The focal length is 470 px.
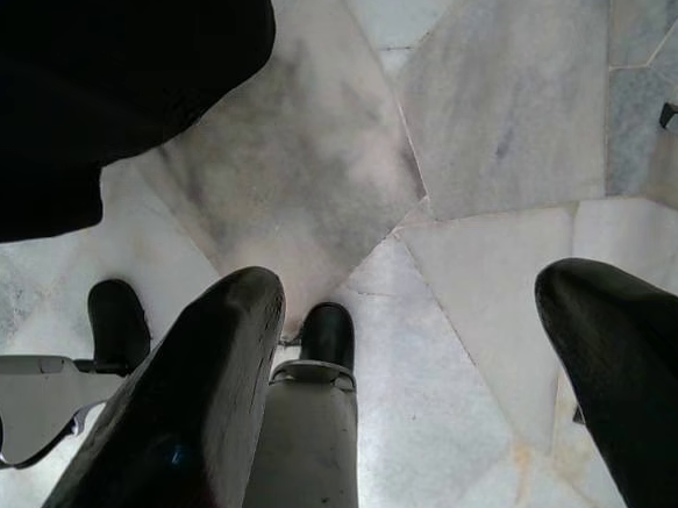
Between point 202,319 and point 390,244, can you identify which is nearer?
point 202,319

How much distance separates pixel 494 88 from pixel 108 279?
56.7 centimetres

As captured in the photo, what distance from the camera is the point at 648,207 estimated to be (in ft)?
1.989

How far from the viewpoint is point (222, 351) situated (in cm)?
6.5

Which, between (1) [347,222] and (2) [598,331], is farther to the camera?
(1) [347,222]

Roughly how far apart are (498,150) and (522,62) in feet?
0.388

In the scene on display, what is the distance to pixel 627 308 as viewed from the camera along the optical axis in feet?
0.236

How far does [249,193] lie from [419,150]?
0.752 feet

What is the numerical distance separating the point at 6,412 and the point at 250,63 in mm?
426

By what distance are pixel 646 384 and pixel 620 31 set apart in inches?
27.15

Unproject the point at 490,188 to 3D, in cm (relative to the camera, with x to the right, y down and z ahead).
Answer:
(19.8, -8.5, 60.8)

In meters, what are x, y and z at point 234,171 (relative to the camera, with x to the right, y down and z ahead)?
(-0.137, -0.108, 0.617)

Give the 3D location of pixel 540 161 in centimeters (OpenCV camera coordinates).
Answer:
(26.3, -12.2, 60.5)

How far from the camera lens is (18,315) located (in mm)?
634

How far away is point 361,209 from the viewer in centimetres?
61.5

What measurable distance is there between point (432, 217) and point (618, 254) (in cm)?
25.3

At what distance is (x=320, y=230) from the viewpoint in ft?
2.028

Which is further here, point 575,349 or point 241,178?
point 241,178

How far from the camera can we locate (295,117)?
611 millimetres

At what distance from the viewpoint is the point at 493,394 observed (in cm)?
62.3

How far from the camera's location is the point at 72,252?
62.7 cm
